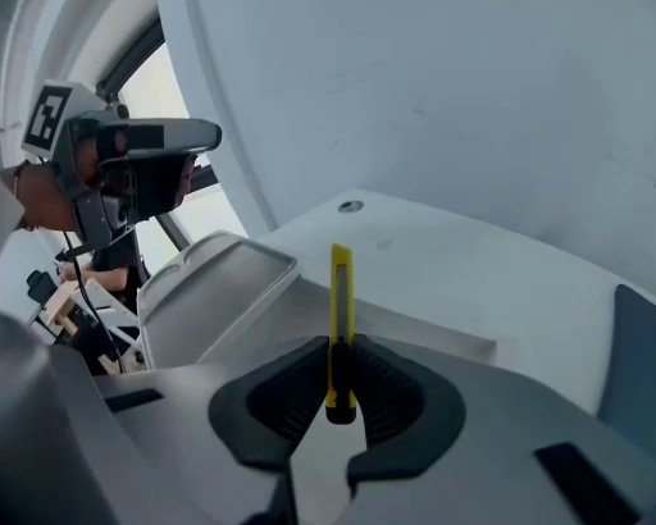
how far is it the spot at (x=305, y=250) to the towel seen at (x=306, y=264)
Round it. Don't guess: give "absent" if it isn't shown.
absent
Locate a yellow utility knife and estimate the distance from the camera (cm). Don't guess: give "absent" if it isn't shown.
(x=340, y=307), 11 centimeters
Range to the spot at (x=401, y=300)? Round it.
23 centimeters
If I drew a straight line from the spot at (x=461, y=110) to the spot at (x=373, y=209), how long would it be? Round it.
37 centimeters
